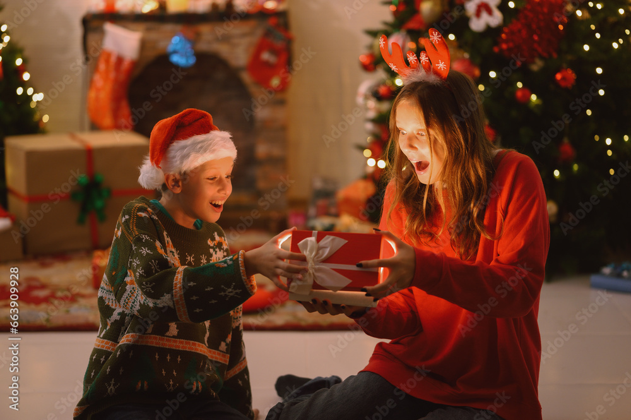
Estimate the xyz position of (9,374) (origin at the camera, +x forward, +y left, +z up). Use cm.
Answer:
(216, 109, -59)

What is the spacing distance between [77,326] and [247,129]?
247 cm

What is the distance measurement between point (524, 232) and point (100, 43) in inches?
146

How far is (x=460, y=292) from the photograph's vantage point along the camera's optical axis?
51.0 inches

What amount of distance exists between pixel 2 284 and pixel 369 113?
217 cm

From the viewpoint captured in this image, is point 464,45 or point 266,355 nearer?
point 266,355

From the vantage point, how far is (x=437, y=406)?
4.86 feet

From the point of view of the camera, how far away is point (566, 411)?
1926 mm

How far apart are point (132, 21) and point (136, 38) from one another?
0.49 feet

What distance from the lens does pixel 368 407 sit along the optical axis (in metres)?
1.53

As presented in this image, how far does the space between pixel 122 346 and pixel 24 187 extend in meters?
2.49

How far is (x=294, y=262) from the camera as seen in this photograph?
1.33m

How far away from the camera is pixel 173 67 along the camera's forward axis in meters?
4.59

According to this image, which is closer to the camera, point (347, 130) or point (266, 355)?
point (266, 355)

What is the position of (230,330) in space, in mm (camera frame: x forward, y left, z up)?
(1656, 232, -329)

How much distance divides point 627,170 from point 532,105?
26.9 inches

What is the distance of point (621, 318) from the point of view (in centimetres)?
268

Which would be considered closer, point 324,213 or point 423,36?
point 423,36

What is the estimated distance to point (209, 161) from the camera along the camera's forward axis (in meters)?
1.49

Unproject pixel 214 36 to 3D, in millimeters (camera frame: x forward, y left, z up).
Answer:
(4266, 708, 1216)

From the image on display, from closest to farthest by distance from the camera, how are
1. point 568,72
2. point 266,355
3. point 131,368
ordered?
point 131,368 < point 266,355 < point 568,72

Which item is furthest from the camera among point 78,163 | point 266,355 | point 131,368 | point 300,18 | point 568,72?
point 300,18

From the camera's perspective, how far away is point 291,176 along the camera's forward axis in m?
4.96
